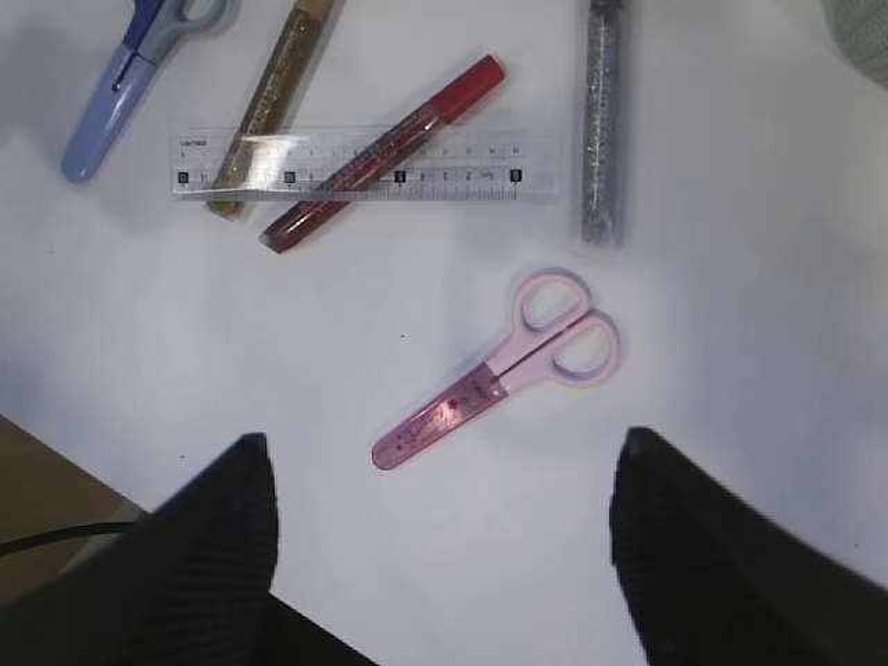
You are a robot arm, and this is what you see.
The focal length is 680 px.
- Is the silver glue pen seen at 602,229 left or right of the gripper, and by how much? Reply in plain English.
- Centering the tool tip on the silver glue pen seen at 602,229 calls for a sideways translation of 7.2 centimetres right.
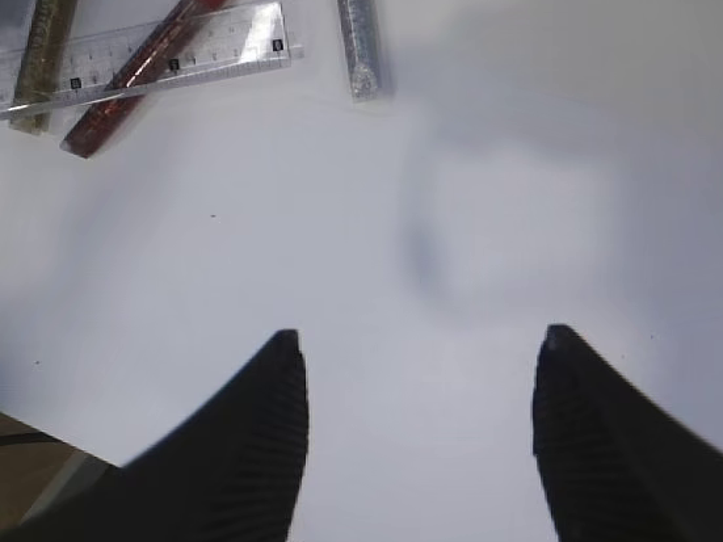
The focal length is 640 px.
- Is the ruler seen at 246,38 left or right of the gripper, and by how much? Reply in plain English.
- Centering the tool tip on the ruler seen at 246,38 calls for a sideways translation of 7.5 centimetres left.
